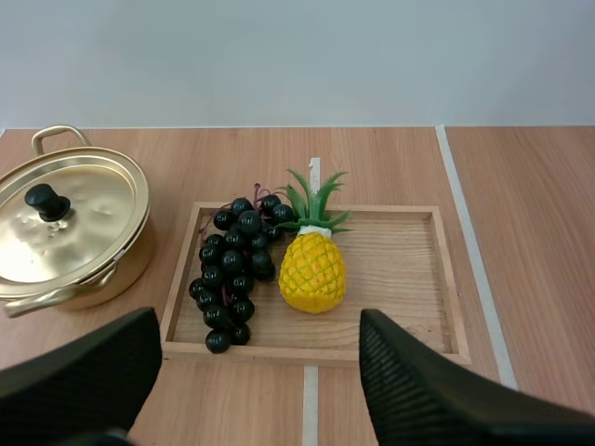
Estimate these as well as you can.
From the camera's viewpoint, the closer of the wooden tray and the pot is the pot.
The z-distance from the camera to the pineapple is 0.291 metres.
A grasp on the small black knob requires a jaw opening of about 0.023 metres.
